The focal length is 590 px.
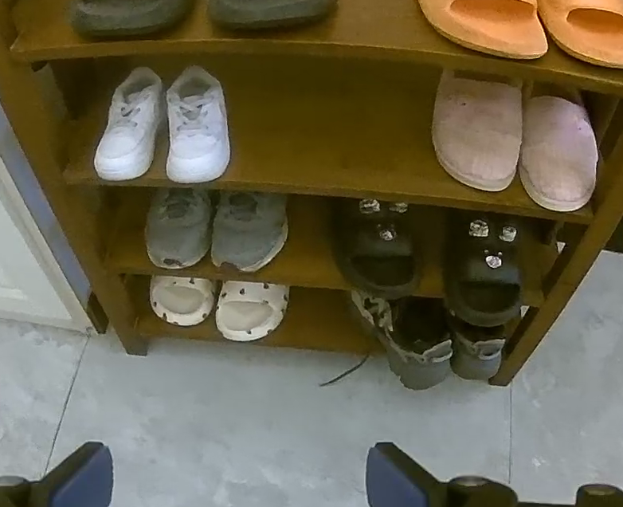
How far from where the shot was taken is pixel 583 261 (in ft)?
2.110

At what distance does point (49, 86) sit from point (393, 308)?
0.531 m

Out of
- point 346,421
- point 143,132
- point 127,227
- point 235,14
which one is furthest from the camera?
point 346,421

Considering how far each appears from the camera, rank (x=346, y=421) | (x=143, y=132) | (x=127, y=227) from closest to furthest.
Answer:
(x=143, y=132) → (x=127, y=227) → (x=346, y=421)

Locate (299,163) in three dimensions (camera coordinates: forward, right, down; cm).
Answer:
(63.0, -1.1, -9.6)

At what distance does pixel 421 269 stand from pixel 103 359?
0.579 m

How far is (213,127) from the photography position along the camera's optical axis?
0.617m

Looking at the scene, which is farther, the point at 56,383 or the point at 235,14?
the point at 56,383

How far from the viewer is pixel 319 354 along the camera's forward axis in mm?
989

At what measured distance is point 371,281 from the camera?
2.338ft

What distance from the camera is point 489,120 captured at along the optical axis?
1.905ft

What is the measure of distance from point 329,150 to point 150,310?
453 mm

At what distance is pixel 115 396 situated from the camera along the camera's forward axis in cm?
93.8

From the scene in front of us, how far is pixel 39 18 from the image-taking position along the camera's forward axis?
0.523 meters

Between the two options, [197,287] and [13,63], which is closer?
[13,63]

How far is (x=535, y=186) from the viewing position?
577 mm

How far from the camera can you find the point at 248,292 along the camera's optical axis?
87.7 centimetres

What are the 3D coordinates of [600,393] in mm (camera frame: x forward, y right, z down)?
(942, 517, 233)

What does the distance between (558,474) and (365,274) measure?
1.627 ft

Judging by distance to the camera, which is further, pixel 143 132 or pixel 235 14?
pixel 143 132

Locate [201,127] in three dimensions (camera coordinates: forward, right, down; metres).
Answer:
(0.613, -0.114, -0.134)

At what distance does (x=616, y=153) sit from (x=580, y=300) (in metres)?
0.597

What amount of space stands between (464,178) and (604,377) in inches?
23.35
